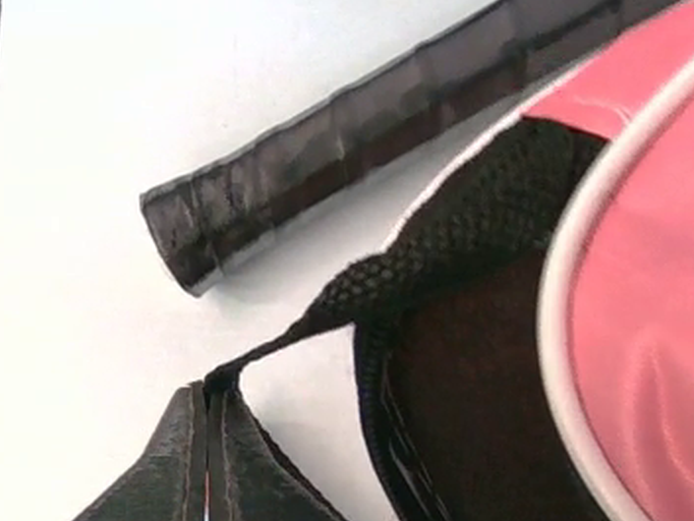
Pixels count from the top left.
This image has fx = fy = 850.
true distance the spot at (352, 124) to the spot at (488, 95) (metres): 0.036
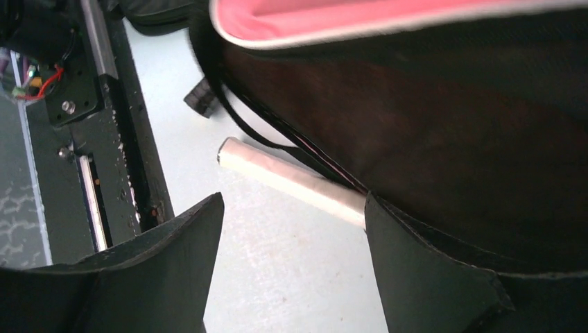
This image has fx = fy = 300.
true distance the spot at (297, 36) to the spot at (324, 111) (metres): 0.096
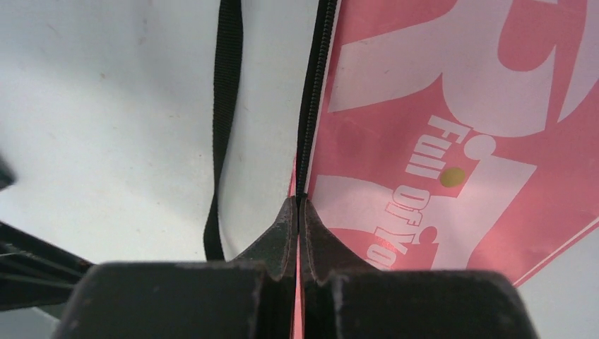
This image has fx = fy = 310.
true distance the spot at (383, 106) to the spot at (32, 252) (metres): 0.525
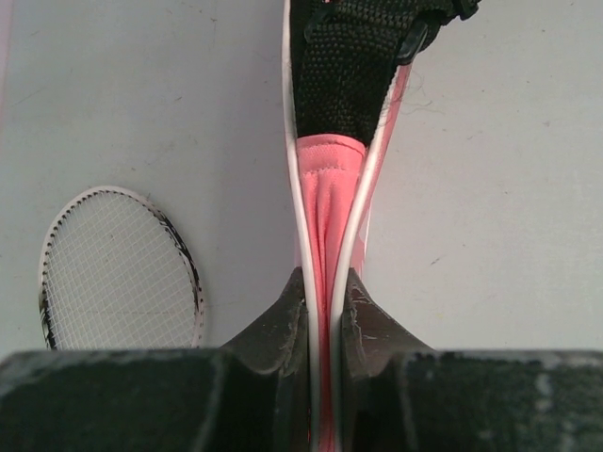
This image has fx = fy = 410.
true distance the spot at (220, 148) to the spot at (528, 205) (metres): 0.280
